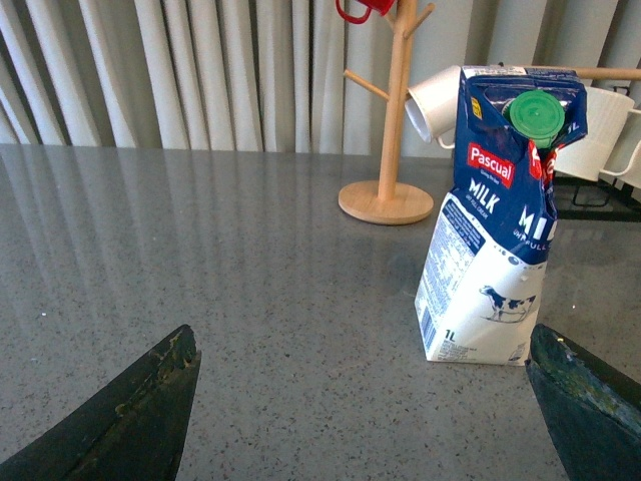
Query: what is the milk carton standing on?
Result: it's standing on the grey speckled countertop.
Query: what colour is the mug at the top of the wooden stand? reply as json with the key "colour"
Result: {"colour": "red"}
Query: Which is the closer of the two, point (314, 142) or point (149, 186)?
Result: point (149, 186)
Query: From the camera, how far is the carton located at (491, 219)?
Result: 9.7 inches
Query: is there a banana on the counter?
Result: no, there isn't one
